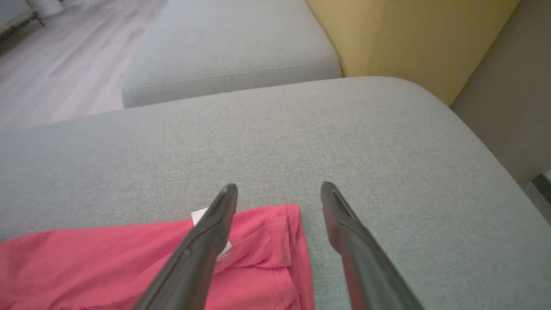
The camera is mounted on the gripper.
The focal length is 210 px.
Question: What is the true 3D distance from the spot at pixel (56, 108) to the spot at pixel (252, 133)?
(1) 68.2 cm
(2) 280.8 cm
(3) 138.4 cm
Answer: 3

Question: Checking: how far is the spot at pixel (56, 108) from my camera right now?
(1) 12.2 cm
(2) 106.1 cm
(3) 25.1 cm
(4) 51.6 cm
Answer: 2

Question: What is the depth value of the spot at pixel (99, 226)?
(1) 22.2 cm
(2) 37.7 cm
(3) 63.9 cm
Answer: 1

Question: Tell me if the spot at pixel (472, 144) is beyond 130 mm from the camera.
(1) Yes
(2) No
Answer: 1

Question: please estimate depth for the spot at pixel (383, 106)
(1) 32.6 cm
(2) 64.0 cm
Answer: 1

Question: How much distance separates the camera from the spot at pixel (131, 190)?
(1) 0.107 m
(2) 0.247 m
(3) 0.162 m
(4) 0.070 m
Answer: 2

